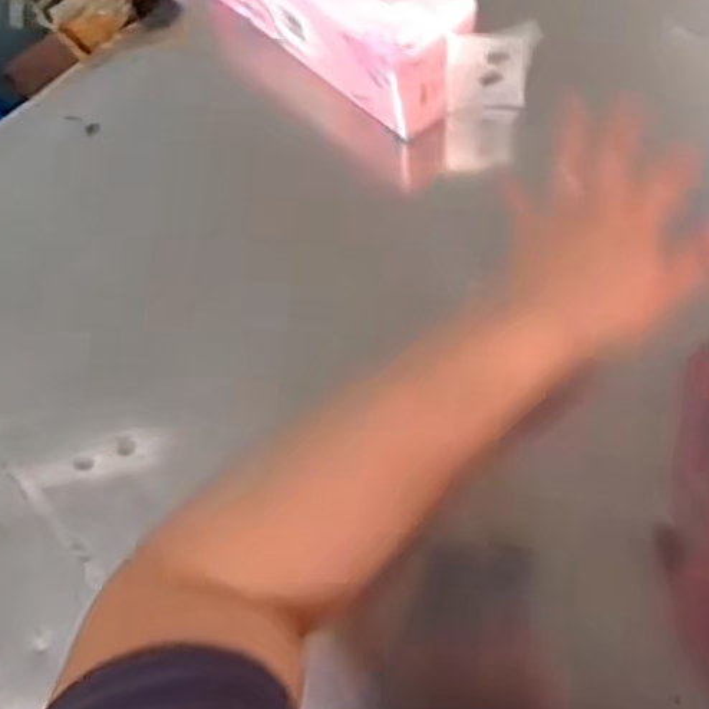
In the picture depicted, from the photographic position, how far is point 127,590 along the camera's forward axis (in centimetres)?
41.5

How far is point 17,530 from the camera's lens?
2.216 ft

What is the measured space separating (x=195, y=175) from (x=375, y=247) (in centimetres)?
16.6

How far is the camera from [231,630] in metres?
0.428

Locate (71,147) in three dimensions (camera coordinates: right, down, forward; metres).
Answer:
(-0.231, -0.177, 0.716)

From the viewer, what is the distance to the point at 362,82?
659 millimetres

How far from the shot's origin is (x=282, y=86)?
734 mm

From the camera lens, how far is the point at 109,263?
0.691 metres

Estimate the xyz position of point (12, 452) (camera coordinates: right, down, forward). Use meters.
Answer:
(-0.245, 0.062, 0.685)

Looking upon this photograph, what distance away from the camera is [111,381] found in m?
0.684

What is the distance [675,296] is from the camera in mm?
431

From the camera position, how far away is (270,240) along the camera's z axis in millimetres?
740

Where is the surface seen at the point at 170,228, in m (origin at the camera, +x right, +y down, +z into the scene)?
(-0.147, -0.108, 0.707)
